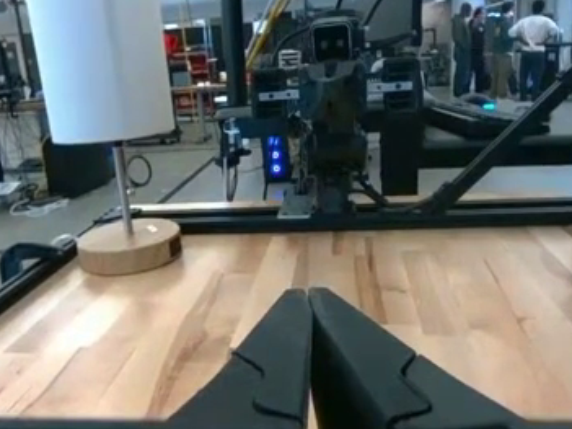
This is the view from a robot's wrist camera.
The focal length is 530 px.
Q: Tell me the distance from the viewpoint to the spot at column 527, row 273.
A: approximately 0.598 m
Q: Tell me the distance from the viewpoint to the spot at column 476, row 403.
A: approximately 0.063 m
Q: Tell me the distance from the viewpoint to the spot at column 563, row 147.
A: approximately 1.056 m
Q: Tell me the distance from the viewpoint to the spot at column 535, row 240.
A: approximately 0.691 m
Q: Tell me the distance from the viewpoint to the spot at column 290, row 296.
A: approximately 0.102 m
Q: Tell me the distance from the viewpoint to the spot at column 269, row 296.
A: approximately 0.581 m
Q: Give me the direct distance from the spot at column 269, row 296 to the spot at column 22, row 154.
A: approximately 4.583 m
